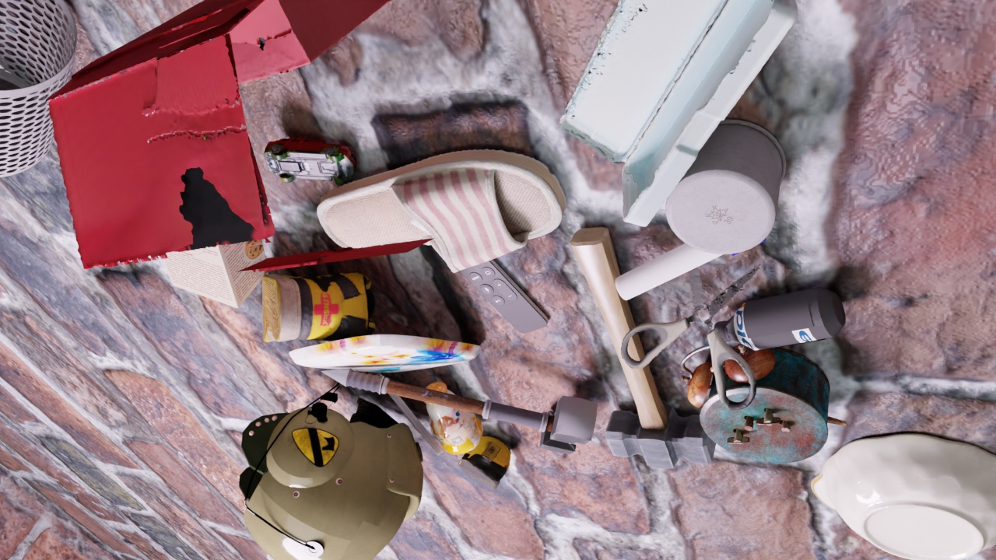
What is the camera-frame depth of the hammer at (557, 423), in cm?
84.8
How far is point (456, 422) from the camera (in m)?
0.924
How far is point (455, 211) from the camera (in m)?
0.668
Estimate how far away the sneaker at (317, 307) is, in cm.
86.9
